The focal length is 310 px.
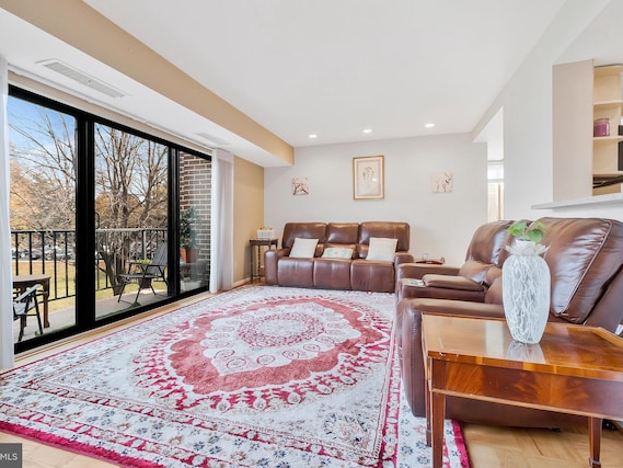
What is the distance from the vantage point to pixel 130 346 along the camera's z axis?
2.39m

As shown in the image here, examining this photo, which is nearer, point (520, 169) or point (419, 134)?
point (520, 169)

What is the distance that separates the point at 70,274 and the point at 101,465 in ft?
7.55

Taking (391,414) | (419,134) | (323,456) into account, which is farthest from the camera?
(419,134)

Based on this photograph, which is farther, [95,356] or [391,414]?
[95,356]

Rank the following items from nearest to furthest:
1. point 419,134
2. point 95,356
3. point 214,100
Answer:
point 95,356 → point 214,100 → point 419,134

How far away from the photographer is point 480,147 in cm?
504

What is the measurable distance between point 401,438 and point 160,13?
2892 millimetres

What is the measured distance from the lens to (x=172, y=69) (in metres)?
2.71

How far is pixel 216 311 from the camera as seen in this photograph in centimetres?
339

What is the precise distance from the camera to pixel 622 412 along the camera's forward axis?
0.85 meters

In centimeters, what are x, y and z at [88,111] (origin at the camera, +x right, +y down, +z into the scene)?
(-205, -112, 270)

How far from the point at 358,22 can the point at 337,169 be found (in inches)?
137

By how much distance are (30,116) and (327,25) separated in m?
2.51

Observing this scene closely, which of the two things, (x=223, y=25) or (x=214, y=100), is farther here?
(x=214, y=100)

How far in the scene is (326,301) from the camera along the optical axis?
154 inches

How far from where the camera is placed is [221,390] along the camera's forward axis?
1.77 metres

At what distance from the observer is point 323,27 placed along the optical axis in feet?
7.50

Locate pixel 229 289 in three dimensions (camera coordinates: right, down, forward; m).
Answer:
(-1.27, 0.86, 4.64)

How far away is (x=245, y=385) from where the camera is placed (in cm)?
184

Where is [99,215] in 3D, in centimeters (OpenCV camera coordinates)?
(-217, -19, 302)

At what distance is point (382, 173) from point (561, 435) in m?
4.46

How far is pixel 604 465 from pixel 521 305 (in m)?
0.86
